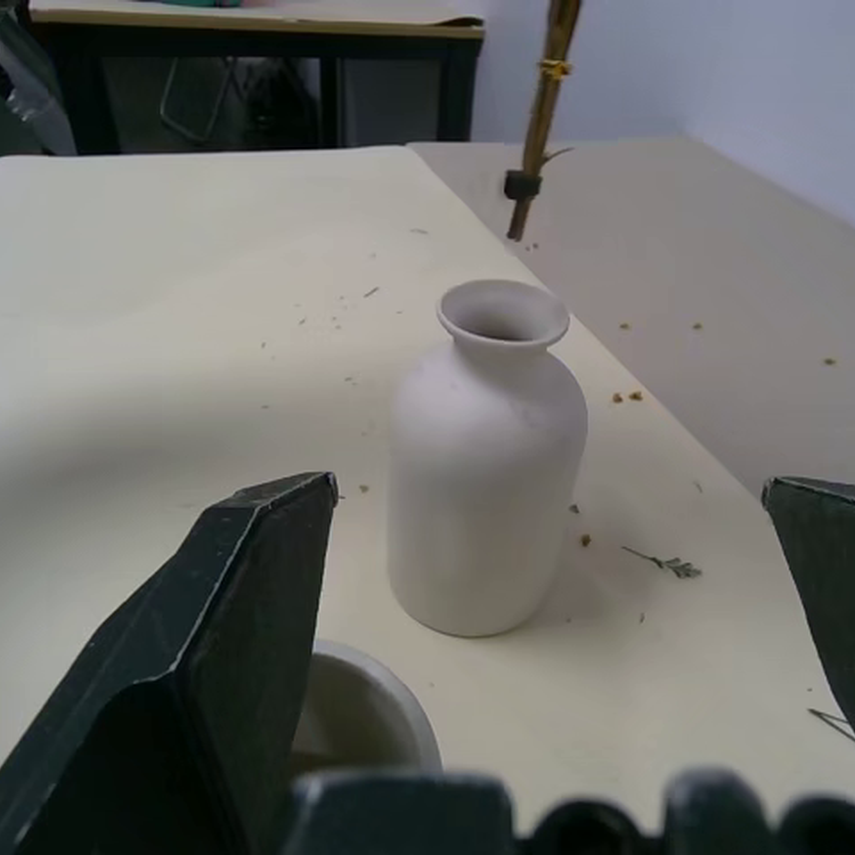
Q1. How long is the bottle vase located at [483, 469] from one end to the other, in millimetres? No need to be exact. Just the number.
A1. 144

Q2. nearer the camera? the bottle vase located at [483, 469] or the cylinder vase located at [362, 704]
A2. cylinder vase

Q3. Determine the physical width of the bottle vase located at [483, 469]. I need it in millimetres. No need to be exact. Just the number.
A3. 71

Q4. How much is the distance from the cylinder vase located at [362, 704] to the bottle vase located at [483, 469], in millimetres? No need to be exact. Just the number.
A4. 108

